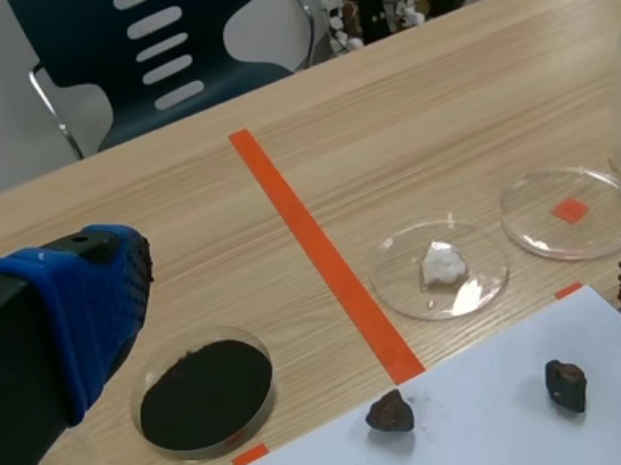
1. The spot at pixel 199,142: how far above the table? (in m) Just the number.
0.000
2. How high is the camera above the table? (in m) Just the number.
0.307
